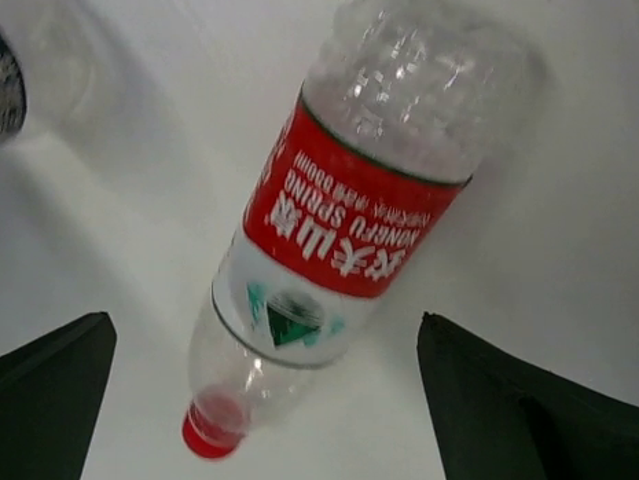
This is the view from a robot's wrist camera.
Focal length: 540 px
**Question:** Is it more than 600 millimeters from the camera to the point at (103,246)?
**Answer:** no

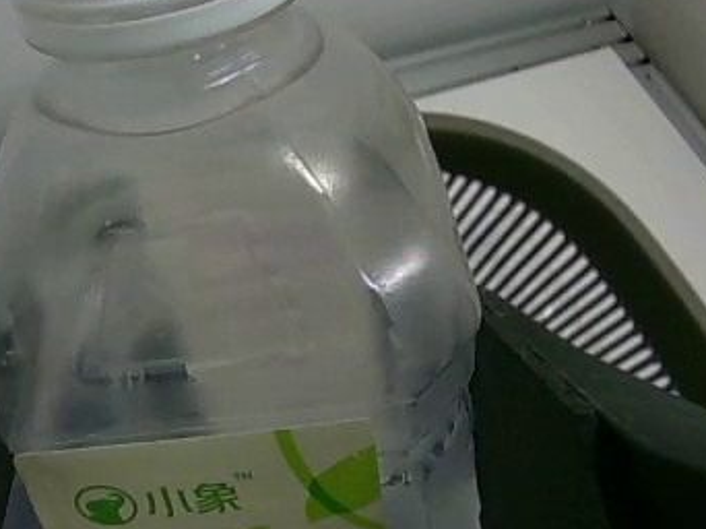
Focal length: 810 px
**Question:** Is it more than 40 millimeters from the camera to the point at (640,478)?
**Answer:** yes

